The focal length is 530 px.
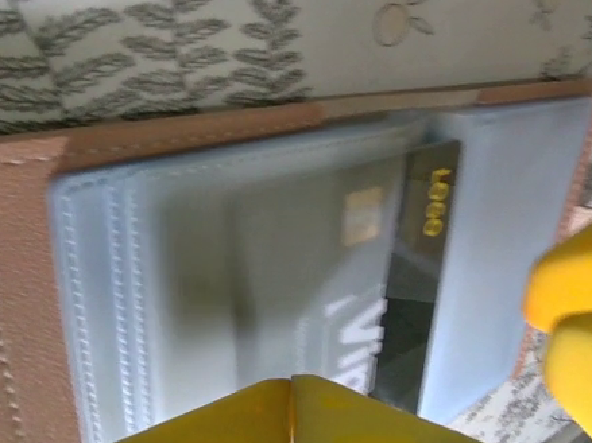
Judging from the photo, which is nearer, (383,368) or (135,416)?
(135,416)

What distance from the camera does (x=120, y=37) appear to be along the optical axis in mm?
71

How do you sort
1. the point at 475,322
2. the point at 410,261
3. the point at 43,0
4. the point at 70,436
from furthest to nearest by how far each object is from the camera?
the point at 475,322 > the point at 410,261 > the point at 70,436 > the point at 43,0

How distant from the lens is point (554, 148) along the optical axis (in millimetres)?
137

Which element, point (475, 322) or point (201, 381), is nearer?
point (201, 381)

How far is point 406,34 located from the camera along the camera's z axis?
102mm

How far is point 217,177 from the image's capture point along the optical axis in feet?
0.266

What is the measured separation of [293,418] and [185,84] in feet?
0.172

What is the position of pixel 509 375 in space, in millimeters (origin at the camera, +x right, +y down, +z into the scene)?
(70, 50, 174)

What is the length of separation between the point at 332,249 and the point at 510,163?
5.3cm

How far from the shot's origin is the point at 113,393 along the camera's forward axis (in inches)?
3.46

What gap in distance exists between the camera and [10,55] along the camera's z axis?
0.064 m

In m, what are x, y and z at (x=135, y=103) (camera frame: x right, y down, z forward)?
(-0.024, -0.017, 0.076)

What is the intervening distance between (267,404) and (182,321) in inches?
0.78

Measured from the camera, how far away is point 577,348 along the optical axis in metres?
0.091

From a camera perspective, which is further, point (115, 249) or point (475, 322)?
point (475, 322)

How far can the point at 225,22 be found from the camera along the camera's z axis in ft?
0.259

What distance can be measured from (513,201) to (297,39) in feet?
0.244

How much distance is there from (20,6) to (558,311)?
11.4 centimetres

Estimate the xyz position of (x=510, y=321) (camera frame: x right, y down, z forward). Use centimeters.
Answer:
(6.3, 2.9, 15.6)

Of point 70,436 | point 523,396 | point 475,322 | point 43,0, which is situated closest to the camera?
point 43,0

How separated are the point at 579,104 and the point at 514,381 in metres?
0.120

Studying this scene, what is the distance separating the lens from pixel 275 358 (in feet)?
0.339
